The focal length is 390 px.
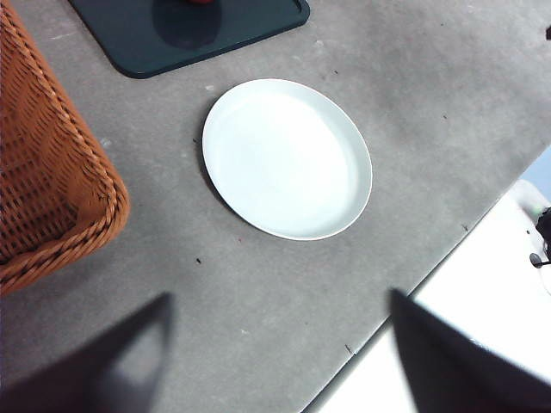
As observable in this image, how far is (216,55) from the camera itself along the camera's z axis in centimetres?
44.0

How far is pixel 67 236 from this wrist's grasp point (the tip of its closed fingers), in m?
0.214

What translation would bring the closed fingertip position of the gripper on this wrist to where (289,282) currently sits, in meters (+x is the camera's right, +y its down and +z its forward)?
(0.006, 0.042, 0.246)

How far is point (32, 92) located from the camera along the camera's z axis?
30.0cm

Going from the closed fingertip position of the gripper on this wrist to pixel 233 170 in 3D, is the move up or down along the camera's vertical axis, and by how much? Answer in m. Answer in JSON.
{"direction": "up", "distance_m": 0.066}

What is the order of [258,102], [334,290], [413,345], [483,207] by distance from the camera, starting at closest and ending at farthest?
1. [413,345]
2. [334,290]
3. [258,102]
4. [483,207]

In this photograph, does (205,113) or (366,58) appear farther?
(366,58)

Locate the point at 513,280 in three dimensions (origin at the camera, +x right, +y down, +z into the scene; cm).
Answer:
(27.8, 8.8, 47.1)

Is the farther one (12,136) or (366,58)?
(366,58)

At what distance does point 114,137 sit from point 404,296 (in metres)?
0.325

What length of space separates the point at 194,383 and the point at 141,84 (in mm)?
284

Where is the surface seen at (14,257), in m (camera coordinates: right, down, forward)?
(-0.198, 0.038, 0.290)

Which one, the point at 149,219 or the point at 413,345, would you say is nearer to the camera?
the point at 413,345

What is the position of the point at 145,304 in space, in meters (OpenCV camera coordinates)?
(-0.111, 0.079, 0.318)

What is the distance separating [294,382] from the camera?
336 millimetres

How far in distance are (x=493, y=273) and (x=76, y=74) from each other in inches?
19.60

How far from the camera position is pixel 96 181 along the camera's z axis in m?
0.282

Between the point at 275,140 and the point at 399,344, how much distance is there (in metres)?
0.334

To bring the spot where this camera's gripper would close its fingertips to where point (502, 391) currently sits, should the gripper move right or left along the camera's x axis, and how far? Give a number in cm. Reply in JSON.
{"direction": "right", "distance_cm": 3.8}

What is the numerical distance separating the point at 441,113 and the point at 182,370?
45.9 cm

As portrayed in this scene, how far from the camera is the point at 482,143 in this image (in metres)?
0.549

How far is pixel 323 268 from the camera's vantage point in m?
0.388

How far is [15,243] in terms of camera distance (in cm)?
29.4

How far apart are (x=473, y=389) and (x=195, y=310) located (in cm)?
28.3

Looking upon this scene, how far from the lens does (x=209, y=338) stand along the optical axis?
32.6cm

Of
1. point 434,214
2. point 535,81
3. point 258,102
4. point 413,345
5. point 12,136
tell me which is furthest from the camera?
point 535,81

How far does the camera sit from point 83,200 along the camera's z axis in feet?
0.985
